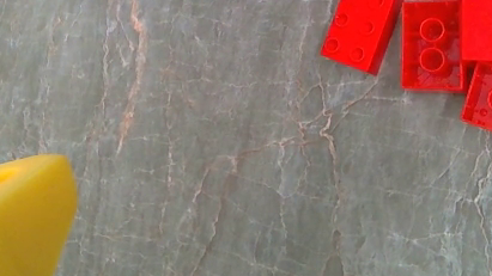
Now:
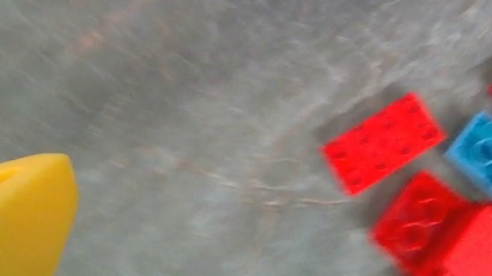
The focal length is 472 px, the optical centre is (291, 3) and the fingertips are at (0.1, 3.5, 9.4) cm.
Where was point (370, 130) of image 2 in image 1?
[343, 10]
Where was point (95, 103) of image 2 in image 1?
[158, 161]
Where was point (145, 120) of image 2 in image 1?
[196, 144]
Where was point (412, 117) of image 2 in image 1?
out of view
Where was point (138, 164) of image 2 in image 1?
[213, 180]
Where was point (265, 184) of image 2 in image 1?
[309, 120]
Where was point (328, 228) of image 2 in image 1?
[378, 113]
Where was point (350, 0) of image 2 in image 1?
out of view
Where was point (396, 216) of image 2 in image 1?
[411, 58]
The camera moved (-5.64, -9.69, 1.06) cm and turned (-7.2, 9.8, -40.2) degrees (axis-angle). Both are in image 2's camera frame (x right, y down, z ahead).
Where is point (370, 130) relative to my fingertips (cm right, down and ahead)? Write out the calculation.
Match in image 1: (343, 10)
Lens distortion: small
Corrected for the turn = (343, 10) rotated by (7.2, -9.8, 40.2) degrees = (272, -40)
Parallax in y = -40 - 130 = -170 px
Pixels from centre = -40 - 3 = -43 px
Depth = (focal length × move down - pixels from centre × move ahead) / parallax = (472 × (-9.69) - (-43) × 1.06) / (-170) = (-4573.68 - (-45.58)) / (-170) = -4528.1 / (-170) = 26.6 cm
Right of the camera = (x - centre x) × depth / focal length = (370 - 291) × 26.6 / 472 = 4.5 cm
Down from the camera = (y - centre y) × depth / focal length = (130 - 3) × 26.6 / 472 = 7.2 cm
From the fingertips = (right, down, depth) - fingertips = (4.5, 7.2, 26.6) - (0.1, 3.5, 9.4) = (4.4, 3.7, 17.2) cm
Would the fingertips close on that exact spot? no
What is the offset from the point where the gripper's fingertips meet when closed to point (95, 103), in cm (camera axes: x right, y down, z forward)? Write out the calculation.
Match in image 1: (158, 161)
Lens distortion: small
Corrected for the turn = (158, 161) rotated by (7.2, -9.8, 40.2) degrees = (19, -45)
Parallax in y = -45 - 103 = -148 px
Pixels from centre = -45 - 3 = -48 px
Depth = (focal length × move down - pixels from centre × move ahead) / parallax = (472 × (-9.69) - (-48) × 1.06) / (-148) = (-4573.68 - (-50.88)) / (-148) = -4522.8 / (-148) = 30.6 cm
Right of the camera = (x - centre x) × depth / focal length = (95 - 291) × 30.6 / 472 = -12.7 cm
Down from the camera = (y - centre y) × depth / focal length = (103 - 3) × 30.6 / 472 = 6.5 cm
From the fingertips = (right, down, depth) - fingertips = (-12.7, 6.5, 30.6) - (0.1, 3.5, 9.4) = (-12.8, 3.0, 21.2) cm
Would the fingertips close on that exact spot? no
